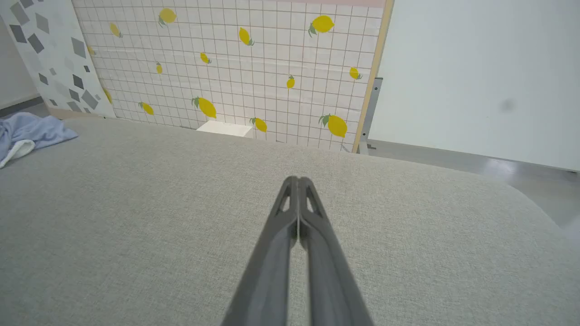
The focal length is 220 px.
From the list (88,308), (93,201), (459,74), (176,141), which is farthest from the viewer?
(459,74)

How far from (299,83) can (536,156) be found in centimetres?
112.3

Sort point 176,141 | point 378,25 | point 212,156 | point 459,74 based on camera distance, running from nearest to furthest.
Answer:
point 212,156, point 176,141, point 378,25, point 459,74

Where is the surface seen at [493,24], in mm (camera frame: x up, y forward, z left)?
(492, 767, -727)

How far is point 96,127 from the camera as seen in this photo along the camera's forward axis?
0.49 meters

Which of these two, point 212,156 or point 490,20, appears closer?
point 212,156

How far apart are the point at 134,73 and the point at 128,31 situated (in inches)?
6.94

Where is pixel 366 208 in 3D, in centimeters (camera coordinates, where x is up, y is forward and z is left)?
(-6.5, 30.9, -10.5)

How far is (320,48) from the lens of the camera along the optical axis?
2.568 ft

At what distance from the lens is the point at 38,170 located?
0.34m

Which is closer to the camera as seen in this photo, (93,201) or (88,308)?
(88,308)

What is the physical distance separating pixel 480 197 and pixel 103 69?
57.09 inches

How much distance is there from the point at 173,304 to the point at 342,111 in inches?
32.33

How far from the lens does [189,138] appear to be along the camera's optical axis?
0.45 metres

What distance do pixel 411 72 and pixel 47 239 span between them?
112.5 centimetres

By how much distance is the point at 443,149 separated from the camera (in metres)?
1.05

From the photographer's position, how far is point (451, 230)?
0.29m

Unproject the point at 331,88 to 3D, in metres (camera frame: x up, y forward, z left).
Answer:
(0.276, 0.847, -0.156)

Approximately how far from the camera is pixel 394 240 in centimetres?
26.6

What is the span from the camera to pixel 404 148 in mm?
1096

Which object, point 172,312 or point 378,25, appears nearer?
point 172,312

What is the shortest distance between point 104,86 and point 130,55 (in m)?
0.27

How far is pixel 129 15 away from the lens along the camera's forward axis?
86.1 centimetres
